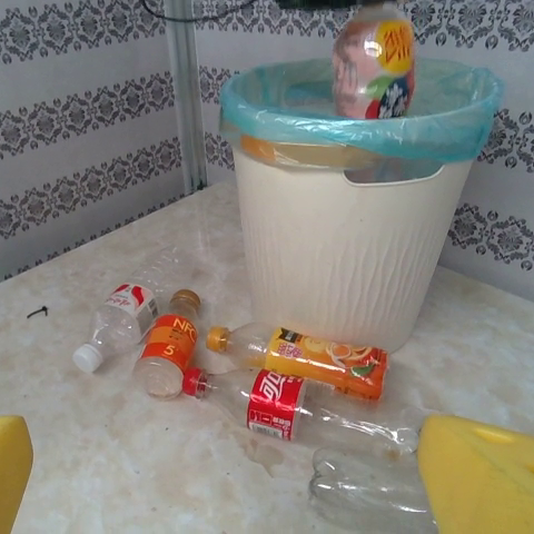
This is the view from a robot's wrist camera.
The arm sets a ruler down so it separates the loose-looking red cap at pixel <191, 378> from the bottle at pixel <354, 369>. Which side of the ruler is the bottle at pixel <354, 369> on in the image, left or right?
right
After rotating the image 180 degrees, is the loose-looking red cap at pixel <191, 378> on the right or left of the bottle at pixel <354, 369>?
right
